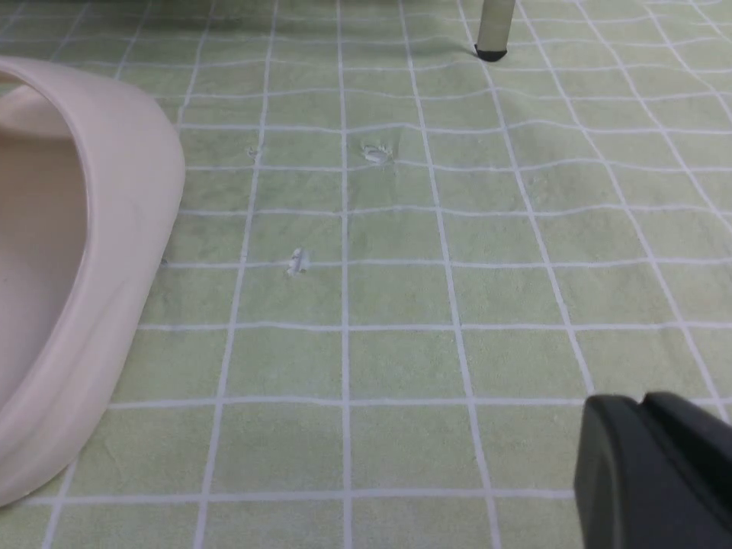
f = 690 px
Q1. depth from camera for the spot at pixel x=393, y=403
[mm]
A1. 266 mm

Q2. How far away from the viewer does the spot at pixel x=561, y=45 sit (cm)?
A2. 50.0 cm

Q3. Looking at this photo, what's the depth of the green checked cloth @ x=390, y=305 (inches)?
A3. 12.0 in

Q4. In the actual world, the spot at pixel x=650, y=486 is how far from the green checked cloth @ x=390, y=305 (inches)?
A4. 8.7 in

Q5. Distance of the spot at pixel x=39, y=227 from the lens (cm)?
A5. 31.5 cm

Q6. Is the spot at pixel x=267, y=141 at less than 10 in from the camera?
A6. no

